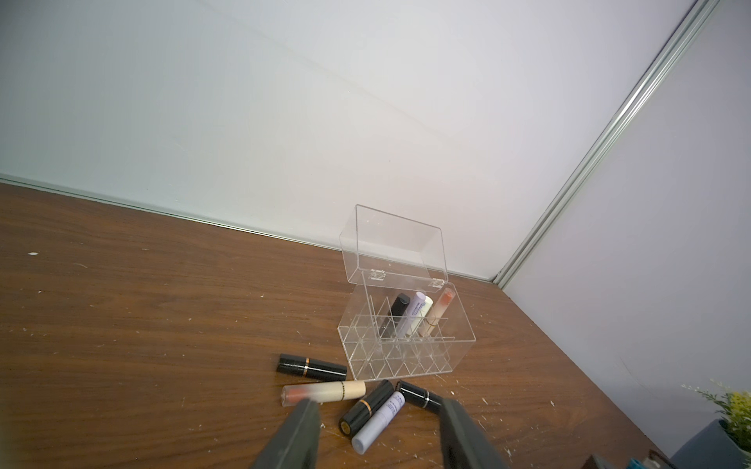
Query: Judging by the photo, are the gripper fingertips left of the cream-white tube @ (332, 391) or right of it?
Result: right
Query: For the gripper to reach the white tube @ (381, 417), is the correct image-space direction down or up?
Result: down
